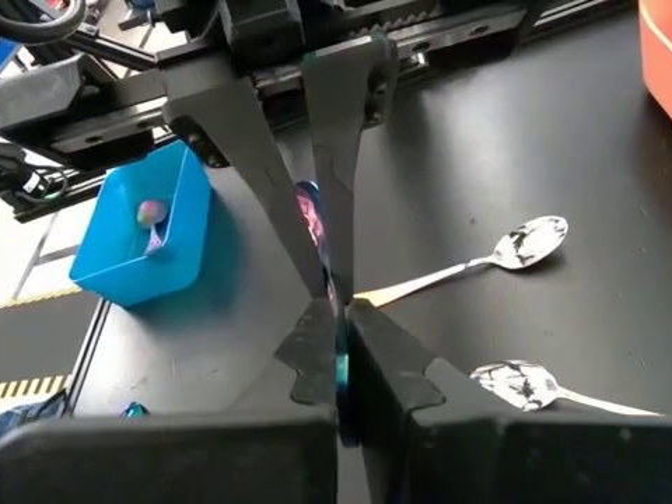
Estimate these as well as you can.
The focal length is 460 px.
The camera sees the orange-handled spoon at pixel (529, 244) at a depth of 34.0 centimeters.
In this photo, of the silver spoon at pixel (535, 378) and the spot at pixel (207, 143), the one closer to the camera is the spot at pixel (207, 143).
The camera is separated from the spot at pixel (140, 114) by 15.3 centimeters.
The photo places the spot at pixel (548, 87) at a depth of 46.3 centimeters.
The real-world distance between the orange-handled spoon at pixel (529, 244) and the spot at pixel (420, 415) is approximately 30.7 centimeters.
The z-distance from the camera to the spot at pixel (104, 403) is 41.8 centimeters.
